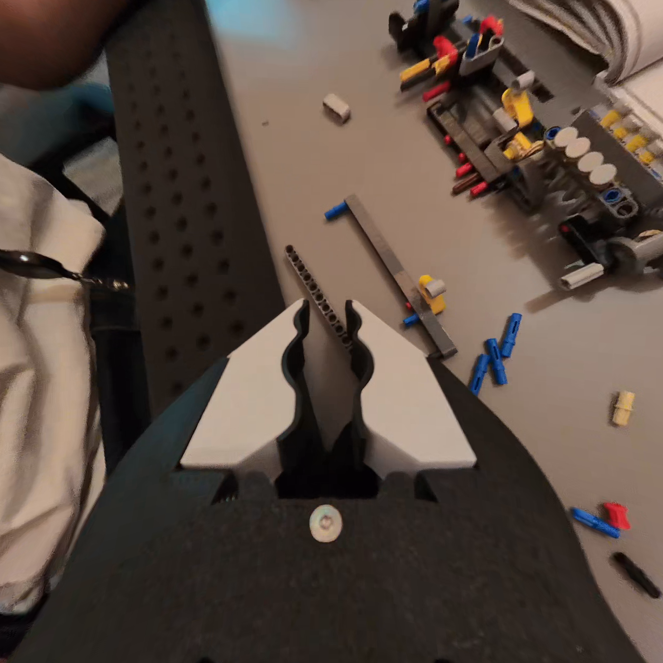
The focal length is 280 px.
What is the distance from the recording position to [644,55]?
0.144 m

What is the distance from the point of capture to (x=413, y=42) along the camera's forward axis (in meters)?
0.187

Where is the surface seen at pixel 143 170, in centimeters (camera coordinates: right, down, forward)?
(-14.1, -12.1, 20.9)

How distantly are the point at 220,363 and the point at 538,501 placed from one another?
0.089 metres

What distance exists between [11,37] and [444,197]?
0.384 meters

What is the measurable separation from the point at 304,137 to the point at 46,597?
1.338ft

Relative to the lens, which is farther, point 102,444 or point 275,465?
point 102,444

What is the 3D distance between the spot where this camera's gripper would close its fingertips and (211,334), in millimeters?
75

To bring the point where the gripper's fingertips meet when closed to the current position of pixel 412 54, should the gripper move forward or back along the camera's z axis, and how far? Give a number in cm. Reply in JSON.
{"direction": "forward", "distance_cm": 4.5}

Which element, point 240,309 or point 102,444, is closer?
point 240,309

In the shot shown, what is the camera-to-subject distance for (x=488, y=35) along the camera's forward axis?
0.149m

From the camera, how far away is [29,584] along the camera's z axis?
0.199m

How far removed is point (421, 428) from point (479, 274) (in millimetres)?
122

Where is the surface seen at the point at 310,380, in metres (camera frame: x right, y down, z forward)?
(-0.013, 0.030, 0.170)

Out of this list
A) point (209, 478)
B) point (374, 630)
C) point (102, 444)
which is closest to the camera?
point (374, 630)

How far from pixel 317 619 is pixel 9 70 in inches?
17.72

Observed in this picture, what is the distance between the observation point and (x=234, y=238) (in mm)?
179

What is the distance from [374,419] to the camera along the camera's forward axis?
2.89 inches

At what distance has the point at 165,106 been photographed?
0.216 meters

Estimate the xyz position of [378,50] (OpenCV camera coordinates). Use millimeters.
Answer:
(35, -206, 204)

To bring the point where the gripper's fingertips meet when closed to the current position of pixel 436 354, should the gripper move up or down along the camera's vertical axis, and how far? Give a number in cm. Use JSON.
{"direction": "down", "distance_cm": 2.7}

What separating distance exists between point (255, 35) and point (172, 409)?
1.047 feet

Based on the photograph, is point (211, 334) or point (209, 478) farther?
point (211, 334)

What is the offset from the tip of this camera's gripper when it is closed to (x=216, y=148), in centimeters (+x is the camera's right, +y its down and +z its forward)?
(-8.1, -11.5, 4.6)

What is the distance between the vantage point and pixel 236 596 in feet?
0.136

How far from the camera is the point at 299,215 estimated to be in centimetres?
19.4

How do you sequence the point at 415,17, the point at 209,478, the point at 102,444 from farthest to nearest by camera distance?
the point at 102,444, the point at 415,17, the point at 209,478
